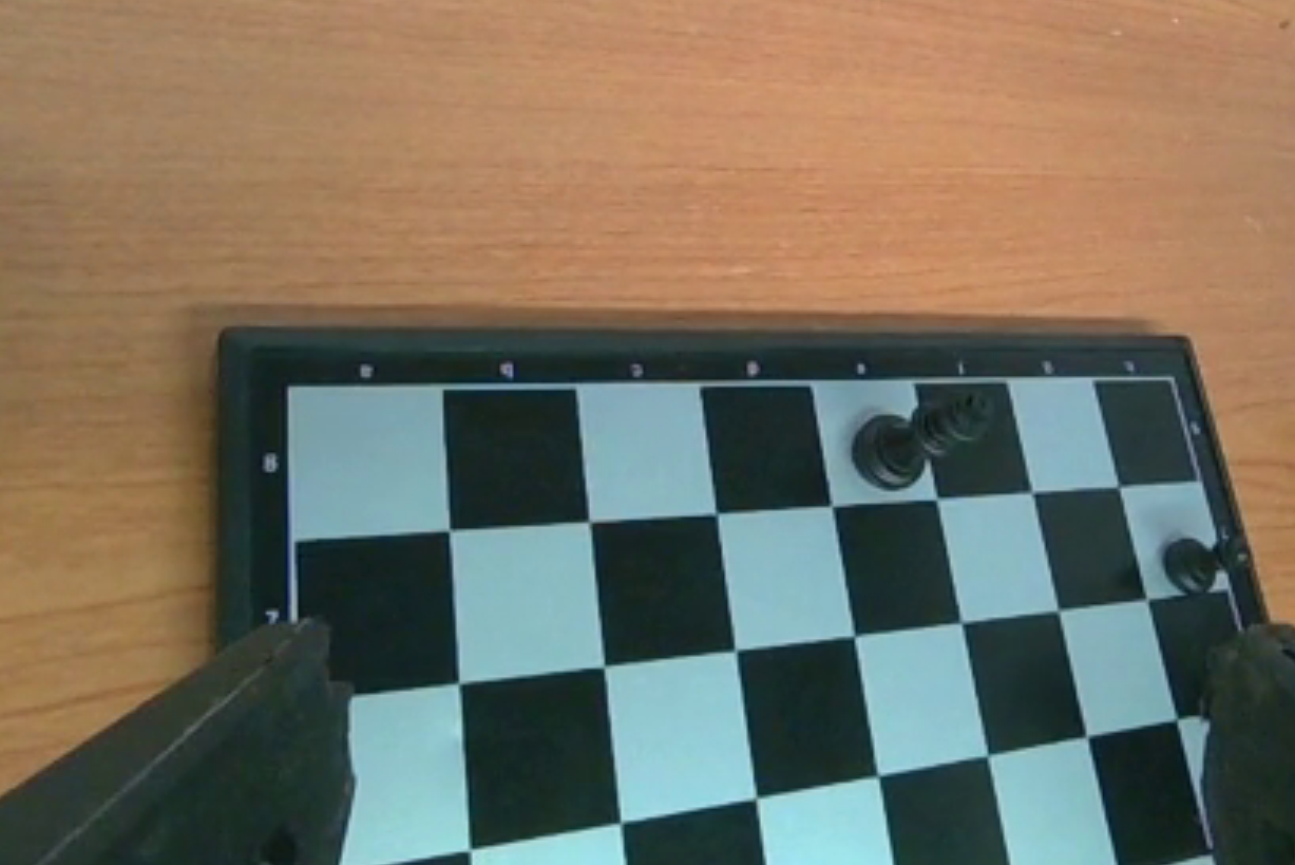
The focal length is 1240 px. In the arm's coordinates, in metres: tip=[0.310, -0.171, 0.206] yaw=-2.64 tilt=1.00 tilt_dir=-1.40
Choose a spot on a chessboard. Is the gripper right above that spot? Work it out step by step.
Chessboard: pixel (732, 724)
Going straight down, the gripper lands at: (366, 823)
Gap right in the image ≈ 0.077 m
Gap up in the image ≈ 0.023 m
Image right, in the arm's axes = (cos(yaw), sin(yaw)) = (cos(-2.64), sin(-2.64)) = (-0.877, -0.481)
Image up, in the arm's axes = (-sin(yaw), cos(yaw)) = (0.481, -0.877)
Move = gap right × image right + gap up × image up = 0.077 × (-0.877, -0.481) + 0.023 × (0.481, -0.877) = (-0.056, -0.057) m
Target = tip + move = (0.310, -0.171) + (-0.056, -0.057) = (0.254, -0.228) m
Length of the move = √((-0.056)² + (-0.057)²) = 0.080 m
Lined up (within 0.02 m)? 0.080 ≥ 0.02, so no
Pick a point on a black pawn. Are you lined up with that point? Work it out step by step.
Black pawn: pixel (894, 448)
Going straight down, the gripper lands at: (366, 823)
Gap right in the image ≈ 0.114 m
Gap up in the image ≈ 0.089 m
Image right, in the arm's axes = (cos(yaw), sin(yaw)) = (cos(-2.64), sin(-2.64)) = (-0.877, -0.481)
Image up, in the arm's axes = (-sin(yaw), cos(yaw)) = (0.481, -0.877)
Move = gap right × image right + gap up × image up = 0.114 × (-0.877, -0.481) + 0.089 × (0.481, -0.877) = (-0.057, -0.133) m
Target = tip + move = (0.310, -0.171) + (-0.057, -0.133) = (0.253, -0.304) m
Length of the move = √((-0.057)² + (-0.133)²) = 0.145 m
Lined up (within 0.02 m)? 0.145 ≥ 0.02, so no
